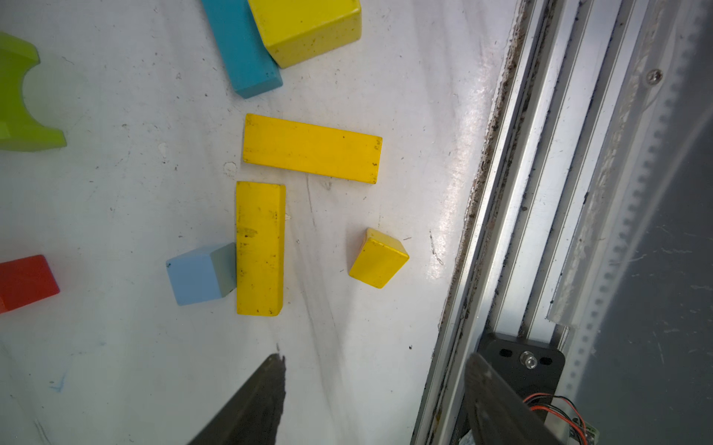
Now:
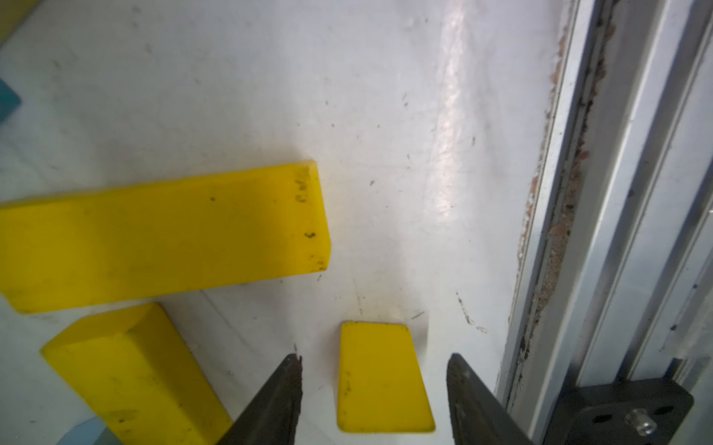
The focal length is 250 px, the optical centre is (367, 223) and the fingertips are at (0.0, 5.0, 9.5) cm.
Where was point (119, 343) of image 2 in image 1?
[274, 188]
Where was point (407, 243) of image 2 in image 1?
[410, 193]
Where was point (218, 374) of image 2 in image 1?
[292, 240]
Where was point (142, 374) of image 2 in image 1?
[273, 210]
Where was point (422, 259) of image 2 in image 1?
[415, 205]
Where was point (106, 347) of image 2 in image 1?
[267, 188]
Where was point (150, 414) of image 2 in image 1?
[261, 236]
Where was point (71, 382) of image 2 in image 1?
[240, 203]
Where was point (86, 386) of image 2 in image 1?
[244, 207]
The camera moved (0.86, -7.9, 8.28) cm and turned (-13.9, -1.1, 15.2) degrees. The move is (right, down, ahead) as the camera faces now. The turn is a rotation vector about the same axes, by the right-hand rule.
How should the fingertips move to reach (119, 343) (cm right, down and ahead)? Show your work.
Match in image 1: (274, 188)
Lens distortion: small
With the camera's turn undone = (274, 188) rotated by (13.9, 1.1, -15.2) degrees = (260, 151)
Parallax in y = 151 − 343 = -192 px
Pixels from centre = 151 − 223 = -72 px
Depth = (focal length × move down − pixels from centre × move ahead) ÷ parallax = (250 × (-7.9) − (-72) × 8.28) ÷ (-192) = (-1975 − (-596.16)) ÷ (-192) = -1378.84 ÷ (-192) = 7.2 cm
Right of the camera ≈ -7.2 cm
Down from the camera ≈ 3.2 cm
From the fingertips = (right, down, depth) − fingertips = (-7.2, 3.2, 7.2) − (0.0, 5.0, 9.5) = (-7.2, -1.8, -2.3) cm
Between the fingers? no
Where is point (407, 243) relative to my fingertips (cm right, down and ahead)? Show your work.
Match in image 1: (410, 193)
Lens distortion: small
With the camera's turn undone = (410, 193) rotated by (13.9, 1.1, -15.2) degrees = (400, 117)
Parallax in y = 117 − 243 = -126 px
Pixels from centre = 117 − 223 = -106 px
Depth = (focal length × move down − pixels from centre × move ahead) ÷ parallax = (250 × (-7.9) − (-106) × 8.28) ÷ (-126) = (-1975 − (-877.68)) ÷ (-126) = -1097.32 ÷ (-126) = 8.7 cm
Right of the camera = (x − centre x) × depth ÷ focal length = (407 − 367) × 8.7 ÷ 250 = 1.4 cm
Down from the camera = (y − centre y) × depth ÷ focal length = (243 − 223) × 8.7 ÷ 250 = 0.7 cm
From the fingertips = (right, down, depth) − fingertips = (1.4, 0.7, 8.7) − (0.0, 5.0, 9.5) = (1.4, -4.3, -0.8) cm
Between the fingers? no
